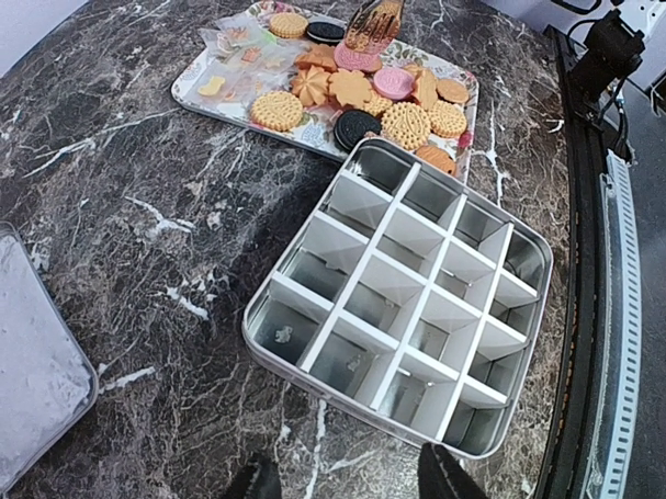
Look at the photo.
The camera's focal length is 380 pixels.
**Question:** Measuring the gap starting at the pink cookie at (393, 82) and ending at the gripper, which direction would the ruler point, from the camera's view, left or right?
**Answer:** left

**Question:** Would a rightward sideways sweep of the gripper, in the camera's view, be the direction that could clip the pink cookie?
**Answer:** yes

